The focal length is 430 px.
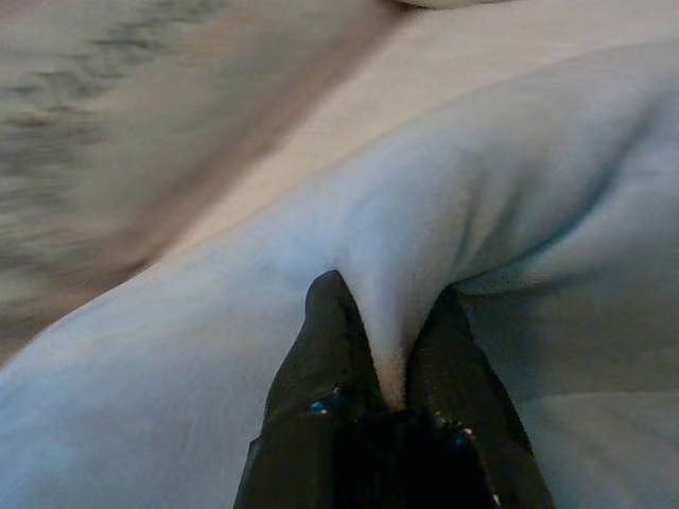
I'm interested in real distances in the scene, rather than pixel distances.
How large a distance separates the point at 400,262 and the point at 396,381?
18 millimetres

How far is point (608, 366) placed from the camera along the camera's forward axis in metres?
0.093

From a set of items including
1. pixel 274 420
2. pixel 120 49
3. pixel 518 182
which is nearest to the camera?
pixel 274 420

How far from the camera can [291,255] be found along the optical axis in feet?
0.350

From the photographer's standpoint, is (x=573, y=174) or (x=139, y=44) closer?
(x=573, y=174)

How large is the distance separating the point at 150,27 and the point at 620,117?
0.811 m

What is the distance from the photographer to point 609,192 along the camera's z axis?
8.5 centimetres

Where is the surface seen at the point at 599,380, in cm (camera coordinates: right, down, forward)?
(5.8, 2.8, 9.4)

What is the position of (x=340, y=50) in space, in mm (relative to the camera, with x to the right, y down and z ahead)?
(3, -453, 964)

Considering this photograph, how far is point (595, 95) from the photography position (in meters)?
0.098

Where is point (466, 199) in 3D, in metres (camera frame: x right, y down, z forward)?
(0.023, -0.009, 0.078)

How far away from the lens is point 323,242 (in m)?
0.095

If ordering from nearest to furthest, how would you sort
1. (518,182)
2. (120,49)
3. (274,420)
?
1. (274,420)
2. (518,182)
3. (120,49)

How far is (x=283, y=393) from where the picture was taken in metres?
0.065

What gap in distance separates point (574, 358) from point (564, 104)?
57 mm

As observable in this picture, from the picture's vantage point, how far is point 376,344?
0.218ft

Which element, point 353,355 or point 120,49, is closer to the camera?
point 353,355

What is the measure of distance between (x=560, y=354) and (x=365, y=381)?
0.181 feet

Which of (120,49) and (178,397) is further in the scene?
(120,49)

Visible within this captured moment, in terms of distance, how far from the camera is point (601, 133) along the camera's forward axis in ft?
0.297

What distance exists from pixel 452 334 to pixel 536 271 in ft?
0.086

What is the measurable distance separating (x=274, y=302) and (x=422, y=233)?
0.167ft

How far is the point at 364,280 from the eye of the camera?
6.9cm
